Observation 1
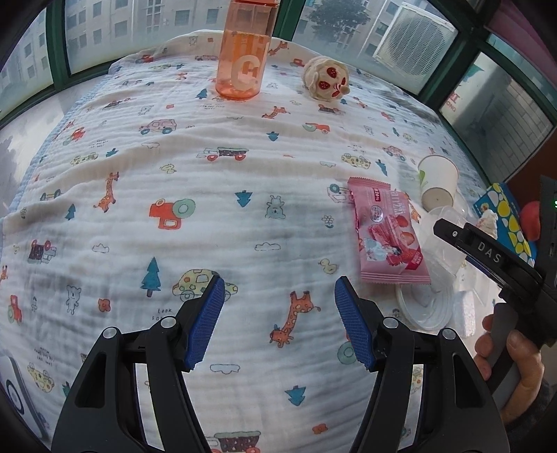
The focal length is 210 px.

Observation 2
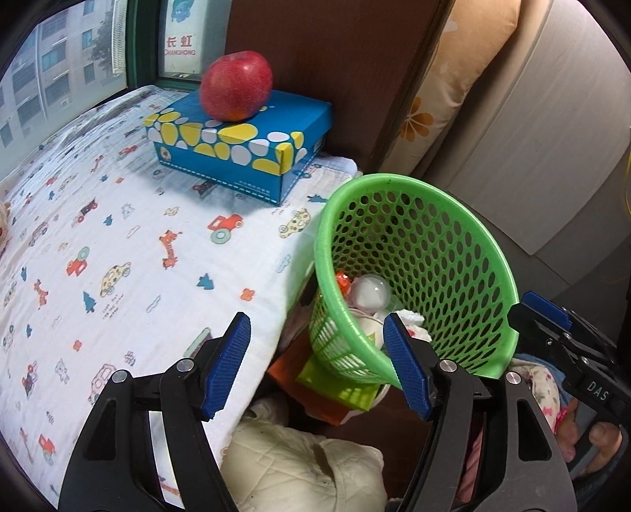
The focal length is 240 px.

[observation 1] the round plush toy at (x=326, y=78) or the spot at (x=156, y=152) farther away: the round plush toy at (x=326, y=78)
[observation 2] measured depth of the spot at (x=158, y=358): 0.169 metres
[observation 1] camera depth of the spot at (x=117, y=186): 0.174 metres
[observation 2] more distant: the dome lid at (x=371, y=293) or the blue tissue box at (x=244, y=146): the dome lid
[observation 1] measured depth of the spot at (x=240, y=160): 0.226 metres
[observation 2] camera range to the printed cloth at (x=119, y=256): 0.211 metres
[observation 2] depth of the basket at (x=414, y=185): 0.302 metres
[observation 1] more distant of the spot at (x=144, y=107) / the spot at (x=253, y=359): the spot at (x=144, y=107)
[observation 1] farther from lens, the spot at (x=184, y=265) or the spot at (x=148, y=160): the spot at (x=148, y=160)
